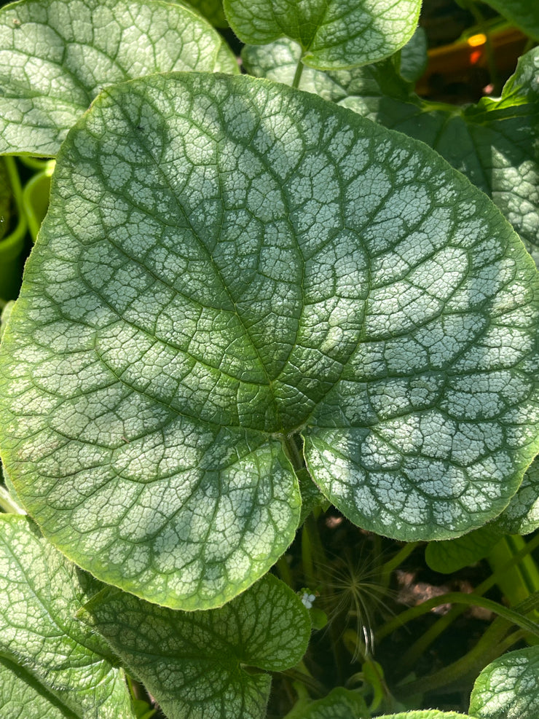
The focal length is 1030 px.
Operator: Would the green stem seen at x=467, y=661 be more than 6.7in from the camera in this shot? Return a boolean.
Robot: true
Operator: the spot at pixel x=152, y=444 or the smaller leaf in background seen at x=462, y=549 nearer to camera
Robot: the spot at pixel x=152, y=444
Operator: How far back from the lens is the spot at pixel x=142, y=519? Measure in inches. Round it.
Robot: roughly 9in
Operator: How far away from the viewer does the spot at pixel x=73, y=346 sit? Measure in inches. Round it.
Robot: roughly 10in
